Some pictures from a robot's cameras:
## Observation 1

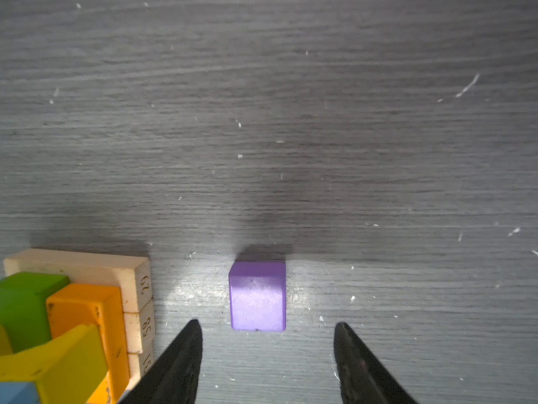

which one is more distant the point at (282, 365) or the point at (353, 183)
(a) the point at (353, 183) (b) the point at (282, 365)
b
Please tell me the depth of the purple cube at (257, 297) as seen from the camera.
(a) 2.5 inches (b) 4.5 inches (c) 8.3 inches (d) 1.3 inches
b
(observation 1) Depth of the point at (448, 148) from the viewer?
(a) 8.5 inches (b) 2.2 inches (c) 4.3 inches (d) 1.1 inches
c
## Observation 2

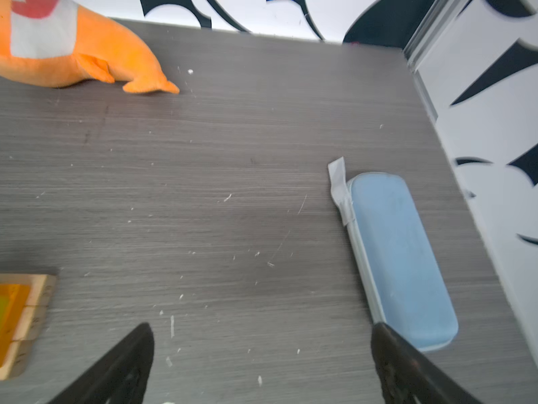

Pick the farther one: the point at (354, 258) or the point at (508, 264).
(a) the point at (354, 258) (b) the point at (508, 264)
b
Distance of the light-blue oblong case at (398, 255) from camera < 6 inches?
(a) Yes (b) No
b
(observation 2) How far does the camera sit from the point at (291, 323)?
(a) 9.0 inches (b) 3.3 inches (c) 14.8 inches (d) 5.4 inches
a
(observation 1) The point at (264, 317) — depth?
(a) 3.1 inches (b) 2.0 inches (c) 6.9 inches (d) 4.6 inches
d
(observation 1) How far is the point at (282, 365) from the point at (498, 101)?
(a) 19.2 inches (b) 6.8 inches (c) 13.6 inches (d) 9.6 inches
b
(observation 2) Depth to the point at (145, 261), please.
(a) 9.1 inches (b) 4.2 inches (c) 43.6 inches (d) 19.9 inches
a
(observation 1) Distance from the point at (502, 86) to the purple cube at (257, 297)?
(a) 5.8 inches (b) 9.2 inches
a
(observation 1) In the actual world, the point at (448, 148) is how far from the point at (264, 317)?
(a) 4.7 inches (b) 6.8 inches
a
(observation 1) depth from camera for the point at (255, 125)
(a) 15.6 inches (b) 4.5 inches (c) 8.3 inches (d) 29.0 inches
b
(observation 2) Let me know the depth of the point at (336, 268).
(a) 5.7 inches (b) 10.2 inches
b
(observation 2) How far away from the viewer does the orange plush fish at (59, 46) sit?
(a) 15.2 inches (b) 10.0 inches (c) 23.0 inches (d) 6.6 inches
b
